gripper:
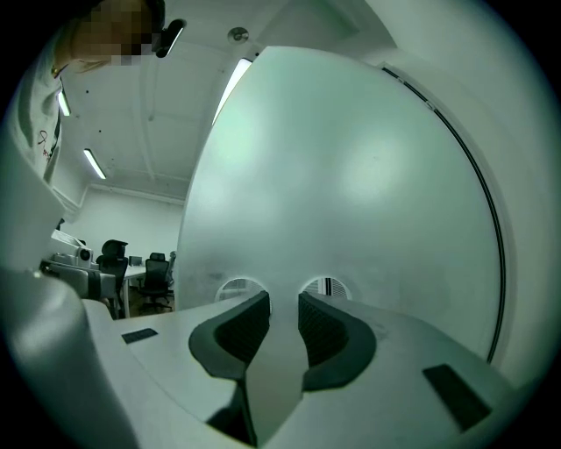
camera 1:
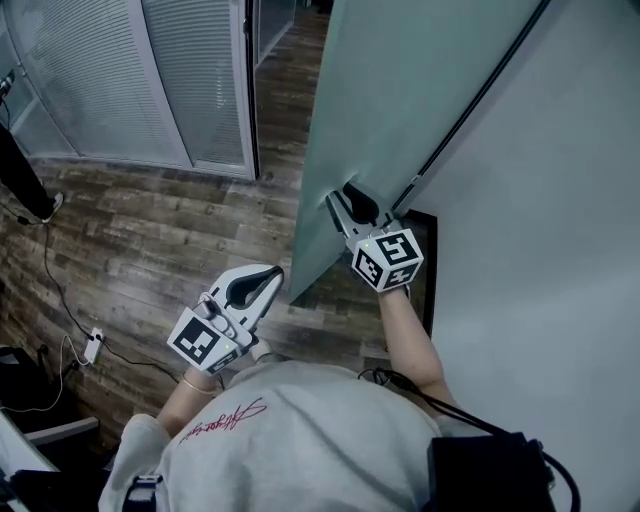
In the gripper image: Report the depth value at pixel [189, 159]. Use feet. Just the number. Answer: 8.8
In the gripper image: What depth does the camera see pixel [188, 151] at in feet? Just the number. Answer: 8.1
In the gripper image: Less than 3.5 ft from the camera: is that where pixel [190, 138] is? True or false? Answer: false
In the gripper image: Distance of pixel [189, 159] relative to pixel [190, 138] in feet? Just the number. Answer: 2.0
